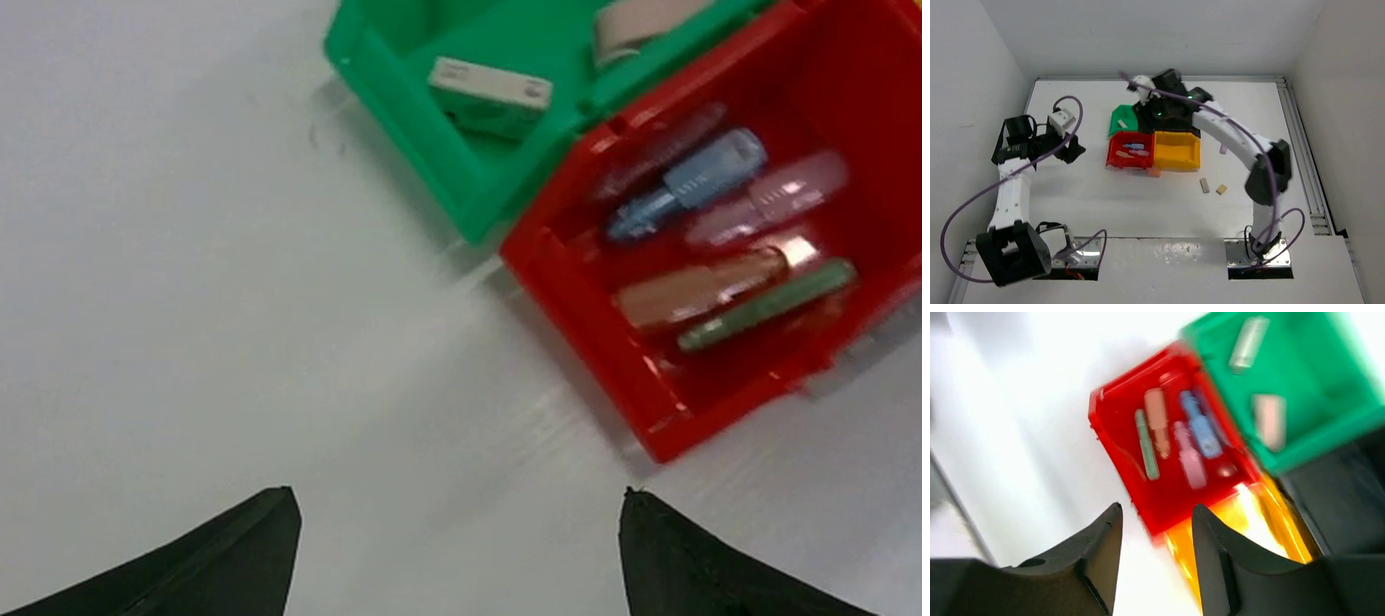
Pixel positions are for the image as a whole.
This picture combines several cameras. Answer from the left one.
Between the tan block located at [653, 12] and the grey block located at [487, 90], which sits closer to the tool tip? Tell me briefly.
The grey block is closer.
